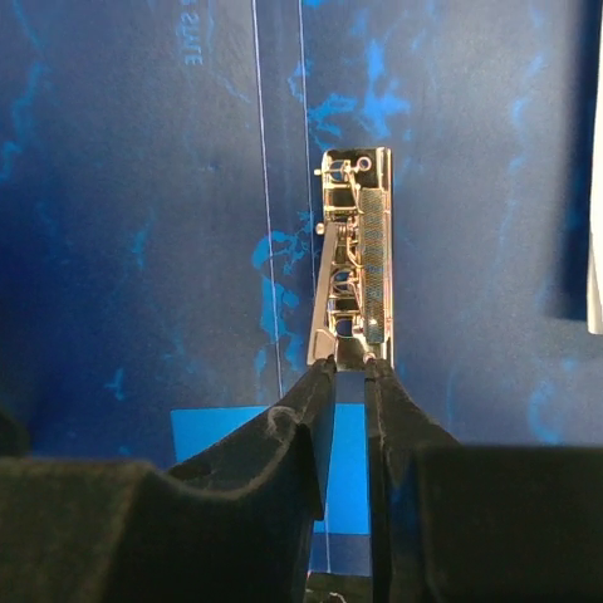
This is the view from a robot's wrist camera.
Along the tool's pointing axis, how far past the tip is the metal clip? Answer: roughly 72 millimeters
